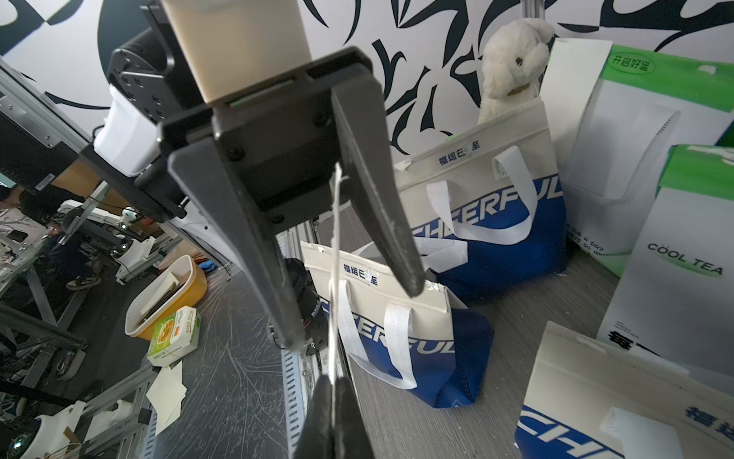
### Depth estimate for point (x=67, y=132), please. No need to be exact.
Its depth is about 21 inches.

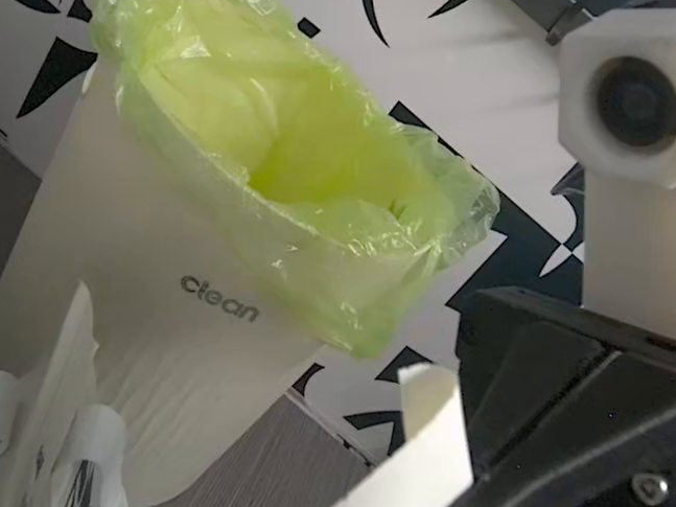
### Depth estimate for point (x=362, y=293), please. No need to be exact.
Its depth is about 16 inches.

